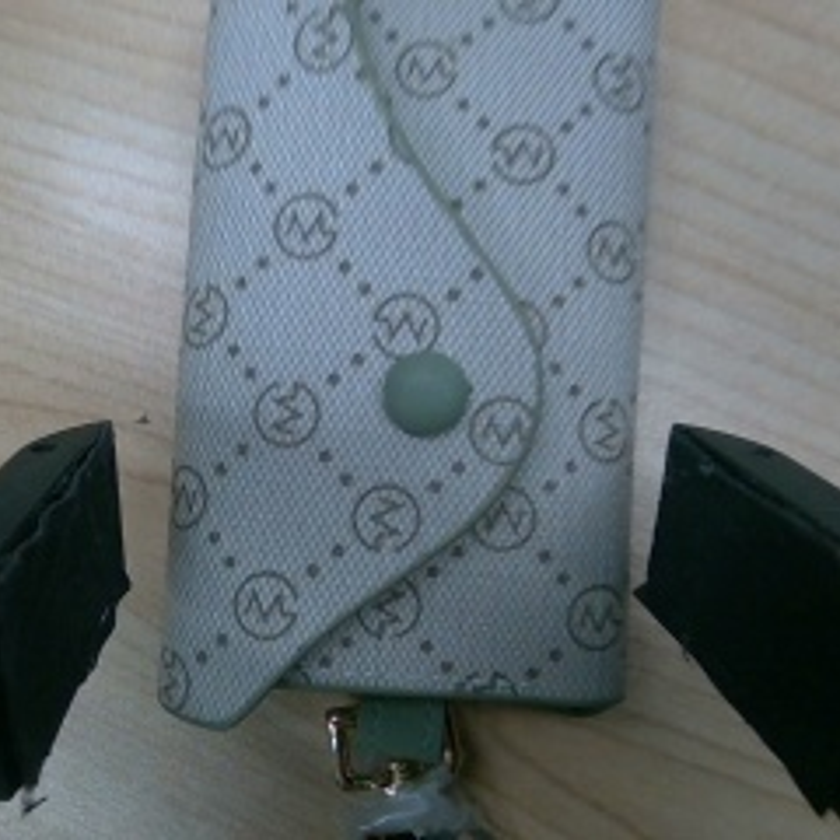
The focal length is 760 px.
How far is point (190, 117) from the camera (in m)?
0.12
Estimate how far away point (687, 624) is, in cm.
8.8
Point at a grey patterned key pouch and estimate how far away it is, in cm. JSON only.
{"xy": [411, 316], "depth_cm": 9.6}
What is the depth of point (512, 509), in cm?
9.8
